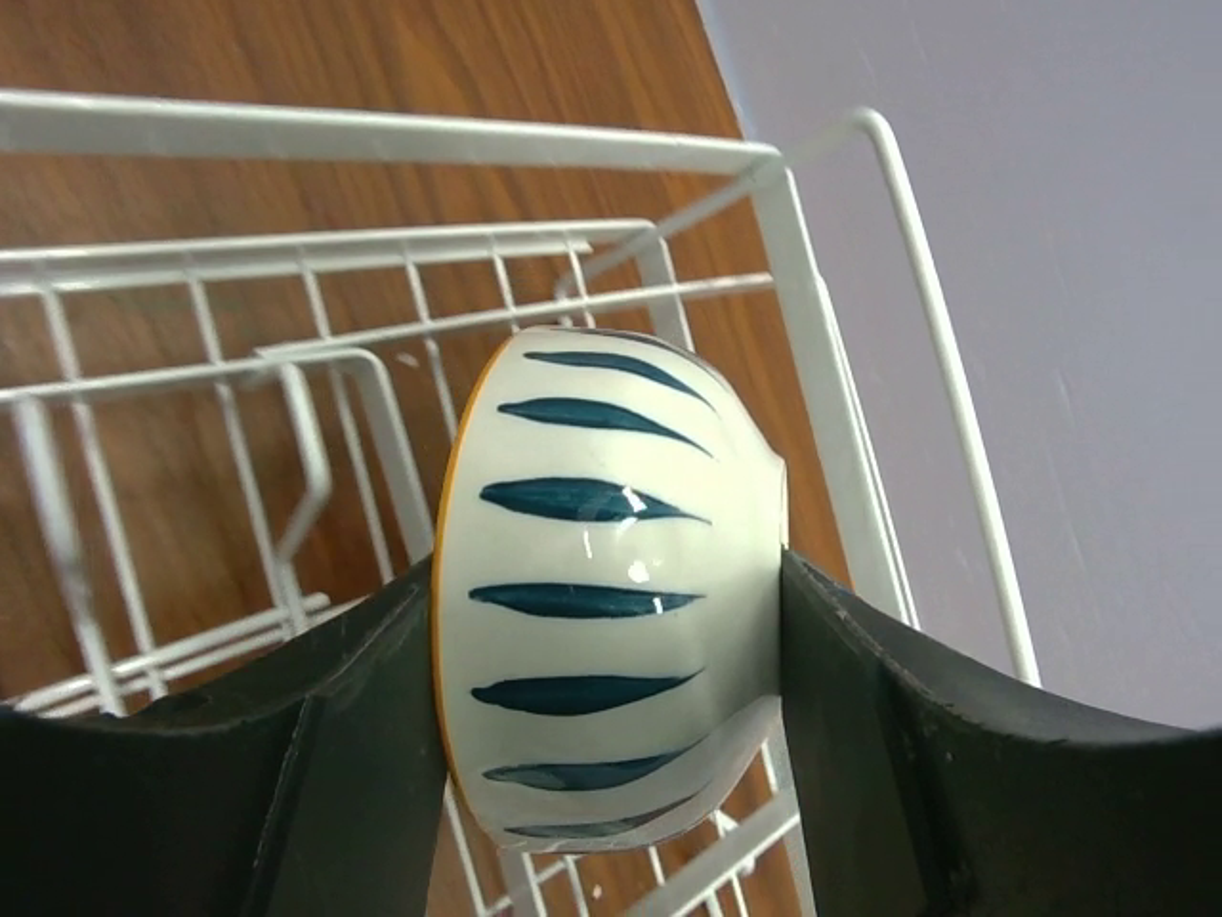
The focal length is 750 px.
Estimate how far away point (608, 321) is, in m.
0.293
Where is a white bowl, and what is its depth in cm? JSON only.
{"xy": [613, 530], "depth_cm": 11.7}
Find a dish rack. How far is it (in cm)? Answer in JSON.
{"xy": [41, 123], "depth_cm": 10.2}
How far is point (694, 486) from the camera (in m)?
0.125
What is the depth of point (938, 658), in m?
0.088
